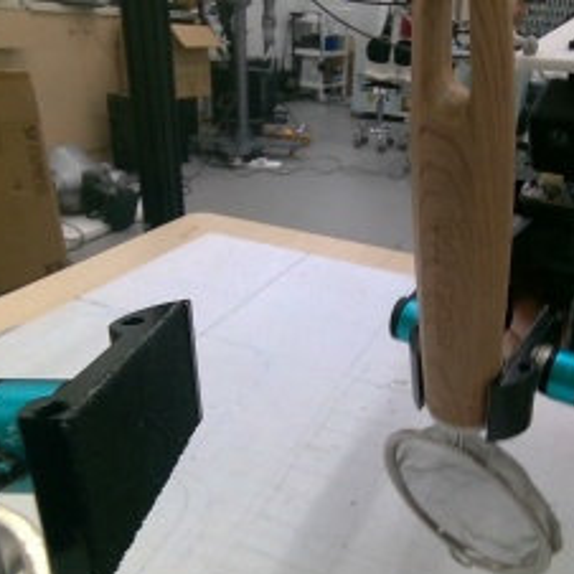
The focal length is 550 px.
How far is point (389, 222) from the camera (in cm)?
267.6
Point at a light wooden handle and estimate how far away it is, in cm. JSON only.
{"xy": [463, 120], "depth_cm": 10.8}
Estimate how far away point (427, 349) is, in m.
0.15
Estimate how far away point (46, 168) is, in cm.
173.7
